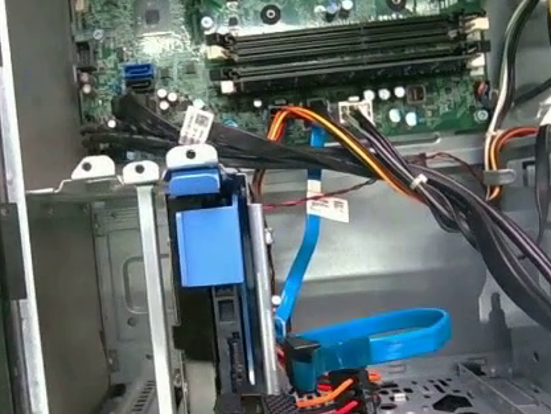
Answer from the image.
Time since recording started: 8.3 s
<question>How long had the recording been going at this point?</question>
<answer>It had been going for 8.3 seconds.</answer>
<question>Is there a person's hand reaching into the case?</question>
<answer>No, there is no hand in view.</answer>
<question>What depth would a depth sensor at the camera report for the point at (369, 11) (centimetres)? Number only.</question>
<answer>32.4</answer>
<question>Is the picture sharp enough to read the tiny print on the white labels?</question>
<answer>No, the image is too soft for the small print on the labels to be legible.</answer>
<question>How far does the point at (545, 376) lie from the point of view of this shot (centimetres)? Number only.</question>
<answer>29.9</answer>
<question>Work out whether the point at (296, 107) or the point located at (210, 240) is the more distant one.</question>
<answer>point at (296, 107)</answer>
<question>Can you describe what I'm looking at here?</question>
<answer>This is the inside of an opened computer case, with a green circuit board and memory slots along the top. Black, orange and bright blue cables run across the grey metal interior. A blue plastic piece sits among metal brackets on the left side.</answer>
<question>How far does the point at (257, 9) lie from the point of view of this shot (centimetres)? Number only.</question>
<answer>31.9</answer>
